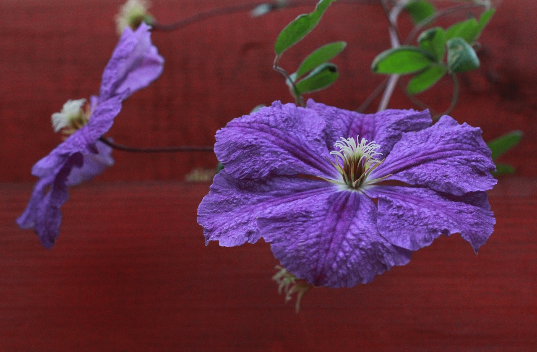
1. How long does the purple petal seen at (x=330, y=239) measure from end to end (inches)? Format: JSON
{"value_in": 2}
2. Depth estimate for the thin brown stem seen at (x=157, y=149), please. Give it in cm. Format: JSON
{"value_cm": 25}
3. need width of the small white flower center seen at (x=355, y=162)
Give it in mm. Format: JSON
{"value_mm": 18}
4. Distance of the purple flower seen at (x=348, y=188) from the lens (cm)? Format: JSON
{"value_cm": 21}
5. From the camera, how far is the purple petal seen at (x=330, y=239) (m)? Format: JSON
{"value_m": 0.18}
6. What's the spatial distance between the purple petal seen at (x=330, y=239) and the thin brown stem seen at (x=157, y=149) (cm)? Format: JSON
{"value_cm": 10}
